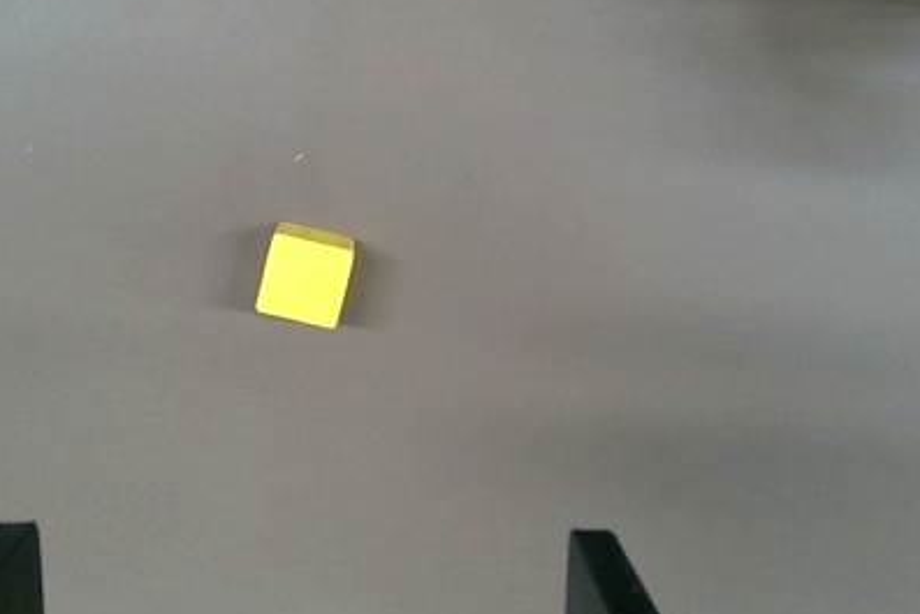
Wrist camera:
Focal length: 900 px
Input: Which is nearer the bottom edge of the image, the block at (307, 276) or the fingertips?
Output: the fingertips
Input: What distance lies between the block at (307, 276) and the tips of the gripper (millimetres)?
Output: 373 millimetres
